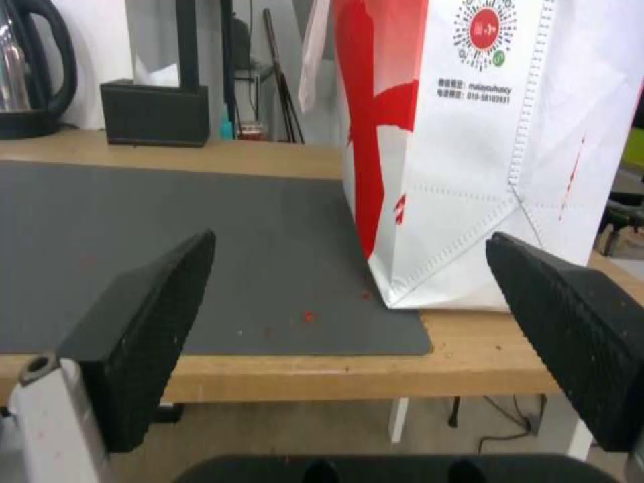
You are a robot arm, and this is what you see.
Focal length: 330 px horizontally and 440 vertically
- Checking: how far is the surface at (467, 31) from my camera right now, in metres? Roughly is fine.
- 0.25 m
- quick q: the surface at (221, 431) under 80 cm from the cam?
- no
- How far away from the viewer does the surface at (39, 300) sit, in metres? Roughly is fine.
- 0.29 m
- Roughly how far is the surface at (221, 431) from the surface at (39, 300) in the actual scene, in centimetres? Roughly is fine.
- 94 cm
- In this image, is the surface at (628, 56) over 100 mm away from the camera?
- yes
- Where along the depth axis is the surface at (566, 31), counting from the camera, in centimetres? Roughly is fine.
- 24 cm
